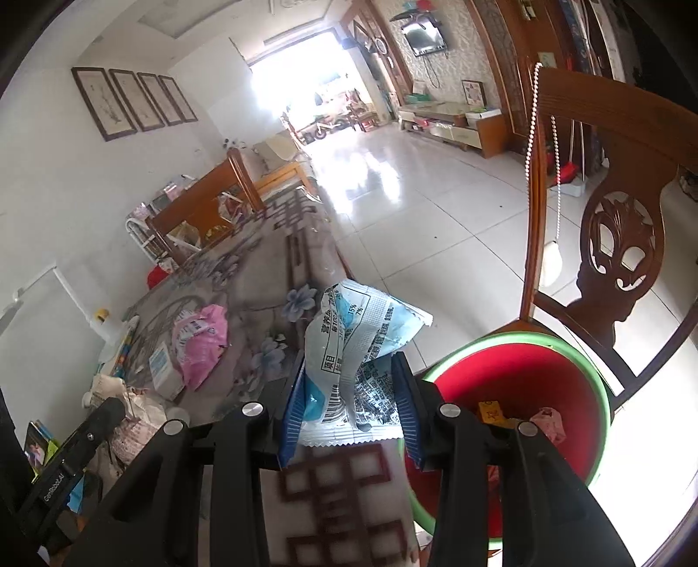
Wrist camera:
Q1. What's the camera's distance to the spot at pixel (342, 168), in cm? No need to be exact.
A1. 306 cm.

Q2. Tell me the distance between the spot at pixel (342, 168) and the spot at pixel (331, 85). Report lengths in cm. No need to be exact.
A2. 250 cm.

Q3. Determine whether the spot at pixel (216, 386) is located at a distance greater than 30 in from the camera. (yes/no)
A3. No.

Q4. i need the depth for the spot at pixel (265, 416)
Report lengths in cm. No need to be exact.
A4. 7 cm.

